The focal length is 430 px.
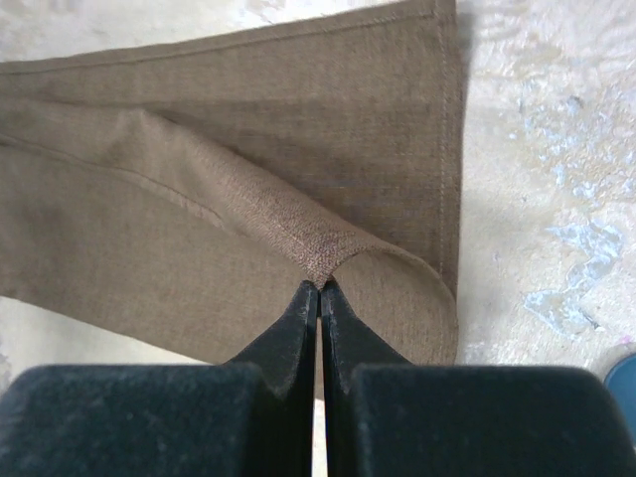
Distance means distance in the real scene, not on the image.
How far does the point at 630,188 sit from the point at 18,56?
47.2 cm

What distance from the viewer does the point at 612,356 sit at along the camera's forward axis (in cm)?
20.2

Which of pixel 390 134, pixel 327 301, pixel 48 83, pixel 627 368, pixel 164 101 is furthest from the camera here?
pixel 48 83

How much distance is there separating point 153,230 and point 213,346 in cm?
10.1

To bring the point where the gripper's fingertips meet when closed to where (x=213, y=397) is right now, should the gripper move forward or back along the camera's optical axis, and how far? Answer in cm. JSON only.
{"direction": "back", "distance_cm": 11.7}

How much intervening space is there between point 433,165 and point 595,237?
85 millimetres

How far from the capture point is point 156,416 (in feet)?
0.10

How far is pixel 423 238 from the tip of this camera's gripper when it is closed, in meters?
0.11

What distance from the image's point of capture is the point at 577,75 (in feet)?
0.64

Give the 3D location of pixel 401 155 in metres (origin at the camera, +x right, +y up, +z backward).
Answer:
(0.046, 0.046, -0.238)

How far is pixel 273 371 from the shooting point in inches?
2.90

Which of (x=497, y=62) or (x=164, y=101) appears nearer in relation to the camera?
(x=497, y=62)

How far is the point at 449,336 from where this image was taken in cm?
22.8

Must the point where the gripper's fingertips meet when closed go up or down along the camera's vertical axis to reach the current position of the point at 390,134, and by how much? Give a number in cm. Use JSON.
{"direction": "up", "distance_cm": 7.5}

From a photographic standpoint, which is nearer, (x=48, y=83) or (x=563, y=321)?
(x=563, y=321)

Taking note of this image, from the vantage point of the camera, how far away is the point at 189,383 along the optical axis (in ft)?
0.11

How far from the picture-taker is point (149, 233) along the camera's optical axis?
0.34m

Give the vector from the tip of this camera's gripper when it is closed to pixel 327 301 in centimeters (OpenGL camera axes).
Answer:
(0.2, 0.0, 3.0)

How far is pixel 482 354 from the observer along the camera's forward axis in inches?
9.10

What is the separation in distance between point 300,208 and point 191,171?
0.369ft

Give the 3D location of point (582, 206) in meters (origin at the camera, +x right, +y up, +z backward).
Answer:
(0.125, 0.015, -0.201)

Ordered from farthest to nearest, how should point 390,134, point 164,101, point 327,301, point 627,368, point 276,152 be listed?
point 164,101, point 276,152, point 390,134, point 627,368, point 327,301

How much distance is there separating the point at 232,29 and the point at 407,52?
119mm

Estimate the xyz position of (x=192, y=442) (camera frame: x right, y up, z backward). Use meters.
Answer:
(-0.009, -0.014, -0.030)

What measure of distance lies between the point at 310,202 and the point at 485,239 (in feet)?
0.31

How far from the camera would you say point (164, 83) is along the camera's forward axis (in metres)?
0.31

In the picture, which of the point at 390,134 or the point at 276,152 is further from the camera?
the point at 276,152
